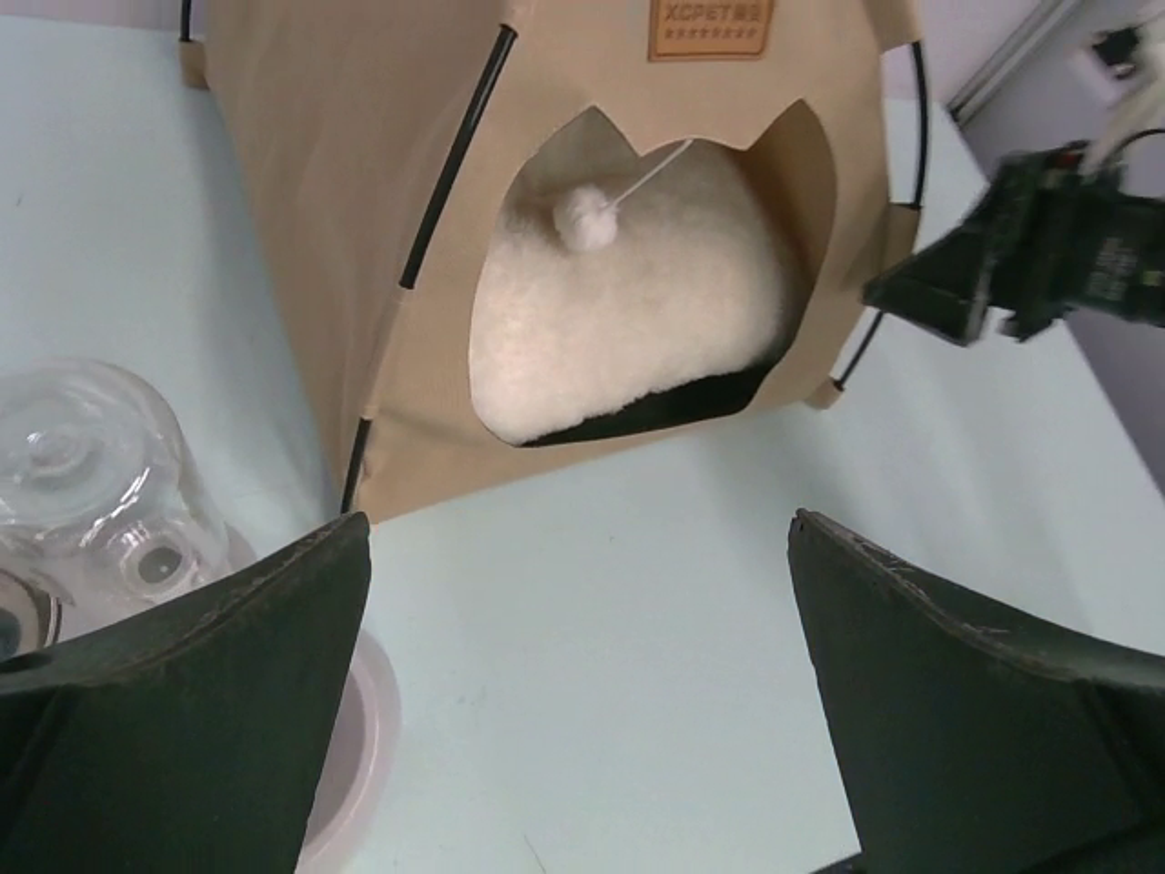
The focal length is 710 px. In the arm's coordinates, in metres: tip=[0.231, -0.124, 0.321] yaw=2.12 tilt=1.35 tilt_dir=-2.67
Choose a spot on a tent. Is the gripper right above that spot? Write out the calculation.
Tent: pixel (364, 219)
Where the gripper would land: (427, 687)
Gap right in the image ~ -0.063 m
Gap up in the image ~ 0.192 m
Image right, in the arm's axes = (cos(yaw), sin(yaw)) = (cos(2.12), sin(2.12)) = (-0.522, 0.853)
Image up, in the arm's axes = (-sin(yaw), cos(yaw)) = (-0.853, -0.522)
Move = gap right * image right + gap up * image up = -0.063 * (-0.522, 0.853) + 0.192 * (-0.853, -0.522) = (-0.131, -0.154) m
Goal = tip + move = (0.231, -0.124) + (-0.131, -0.154) = (0.100, -0.278) m
Length of the move = sqrt((-0.131)**2 + (-0.154)**2) = 0.202 m
Lined up (within 0.02 m)? 0.202 >= 0.02, so no
